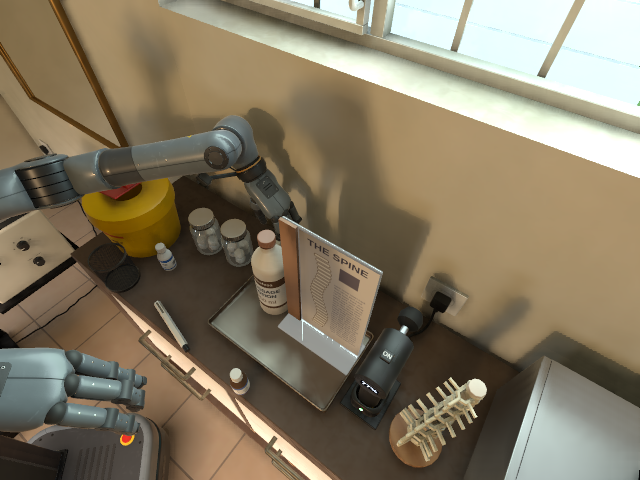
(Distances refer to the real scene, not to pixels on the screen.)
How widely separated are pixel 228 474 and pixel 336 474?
997 millimetres

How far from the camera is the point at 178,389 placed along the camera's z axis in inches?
63.68

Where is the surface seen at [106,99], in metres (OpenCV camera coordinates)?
(-0.681, -0.448, 1.143)

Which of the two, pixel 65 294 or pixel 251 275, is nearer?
pixel 251 275

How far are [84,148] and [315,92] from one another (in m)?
1.460

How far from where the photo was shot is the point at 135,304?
860 millimetres

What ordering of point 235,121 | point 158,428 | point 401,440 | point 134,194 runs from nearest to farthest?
point 401,440
point 235,121
point 134,194
point 158,428

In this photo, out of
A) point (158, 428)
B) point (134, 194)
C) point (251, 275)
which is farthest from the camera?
point (158, 428)

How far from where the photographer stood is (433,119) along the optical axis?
53.1 cm

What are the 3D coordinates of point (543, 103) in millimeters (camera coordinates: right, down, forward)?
(327, -200, 524)

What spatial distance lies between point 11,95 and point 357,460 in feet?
7.354

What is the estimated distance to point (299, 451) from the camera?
0.746 meters

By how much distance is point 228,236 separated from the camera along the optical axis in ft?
2.781

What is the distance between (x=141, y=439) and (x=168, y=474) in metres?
0.265

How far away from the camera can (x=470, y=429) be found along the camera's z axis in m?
0.705

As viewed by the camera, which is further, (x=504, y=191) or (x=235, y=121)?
(x=235, y=121)

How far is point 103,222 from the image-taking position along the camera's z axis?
0.816m

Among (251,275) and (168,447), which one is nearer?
(251,275)

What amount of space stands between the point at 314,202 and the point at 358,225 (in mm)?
121

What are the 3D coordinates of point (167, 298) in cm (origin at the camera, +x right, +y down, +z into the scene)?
(-37.1, 14.2, 87.2)

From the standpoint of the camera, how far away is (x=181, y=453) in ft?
4.797

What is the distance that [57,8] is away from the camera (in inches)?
36.70

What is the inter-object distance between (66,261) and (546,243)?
1.549 meters
